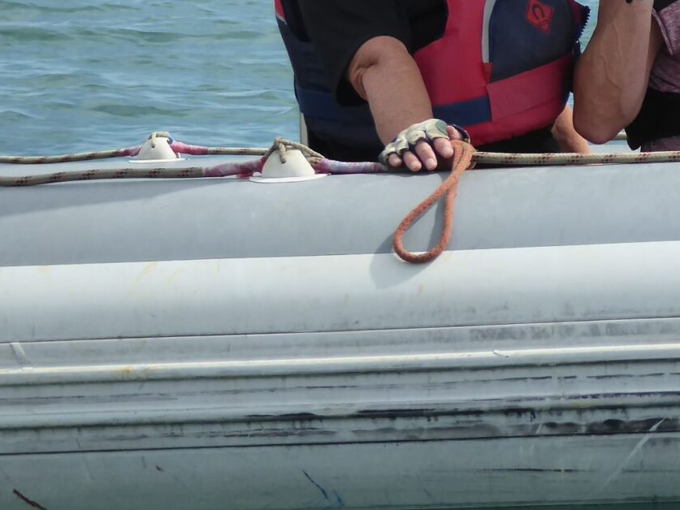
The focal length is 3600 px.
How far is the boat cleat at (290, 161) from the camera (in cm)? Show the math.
Edge pixels: (253, 177), (319, 175)
Actual size ≈ 8.0 cm
Size in the image = √((319 - 253)² + (177 - 175)²) = 66 px
Distance from the camera = focal length · actual size / size in the image = 3600 · 8.0 / 66 = 436.4 cm
